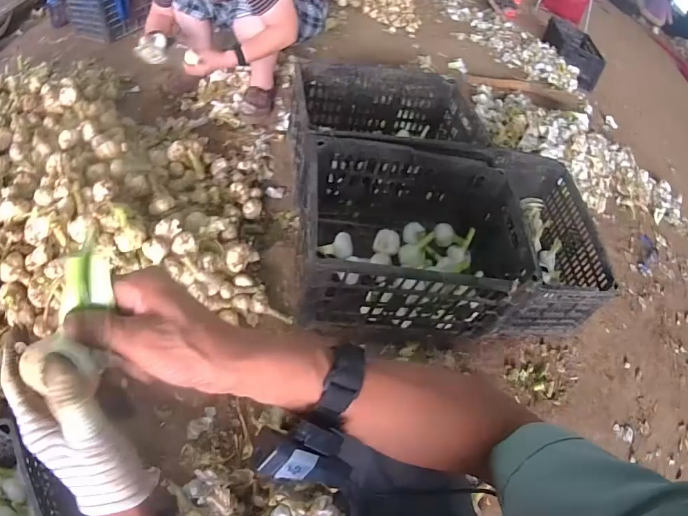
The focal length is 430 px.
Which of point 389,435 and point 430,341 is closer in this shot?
point 389,435

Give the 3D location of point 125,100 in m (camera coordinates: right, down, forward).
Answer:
(-0.771, -0.578, 1.317)

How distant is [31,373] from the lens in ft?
0.694

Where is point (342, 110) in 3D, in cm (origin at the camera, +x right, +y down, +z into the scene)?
(0.8, -43.6, 121.8)

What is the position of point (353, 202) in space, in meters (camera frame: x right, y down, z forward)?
(0.026, -0.139, 1.072)

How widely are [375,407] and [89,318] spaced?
0.678ft

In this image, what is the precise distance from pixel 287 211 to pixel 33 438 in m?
0.933

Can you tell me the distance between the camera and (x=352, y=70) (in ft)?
3.710

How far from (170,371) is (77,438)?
0.074 metres

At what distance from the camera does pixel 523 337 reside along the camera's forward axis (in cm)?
103.5

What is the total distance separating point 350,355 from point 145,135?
1170mm

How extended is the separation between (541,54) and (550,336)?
174.2cm

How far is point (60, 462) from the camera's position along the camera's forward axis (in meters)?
0.206

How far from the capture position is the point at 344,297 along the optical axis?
2.867 feet

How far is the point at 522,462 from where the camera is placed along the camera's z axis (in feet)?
0.872

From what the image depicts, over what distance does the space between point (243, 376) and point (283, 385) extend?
28 millimetres

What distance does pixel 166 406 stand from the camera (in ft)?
2.530

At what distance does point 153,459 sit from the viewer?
0.698 meters

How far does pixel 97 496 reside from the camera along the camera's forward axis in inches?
8.36
